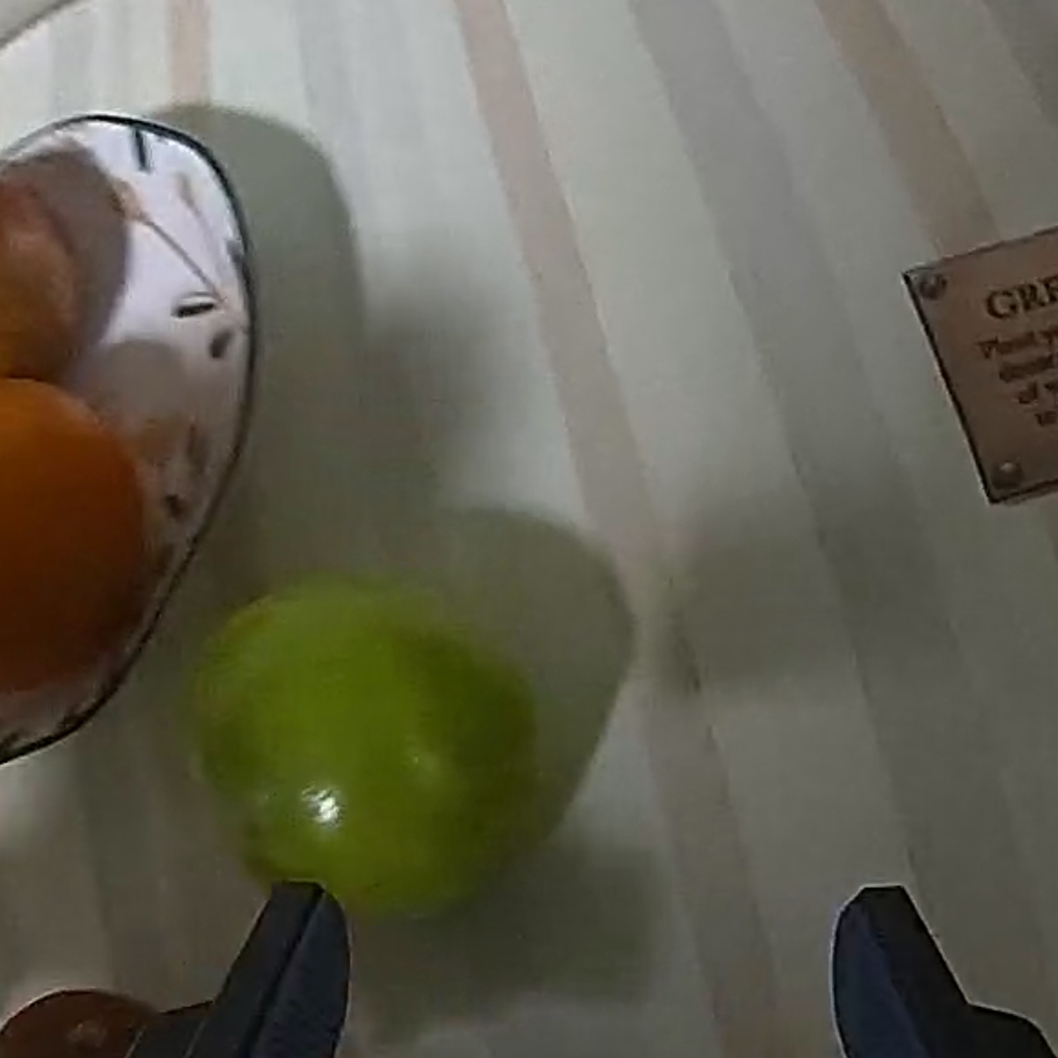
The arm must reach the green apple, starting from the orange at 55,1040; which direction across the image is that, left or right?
right
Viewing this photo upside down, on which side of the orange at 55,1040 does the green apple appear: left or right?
left
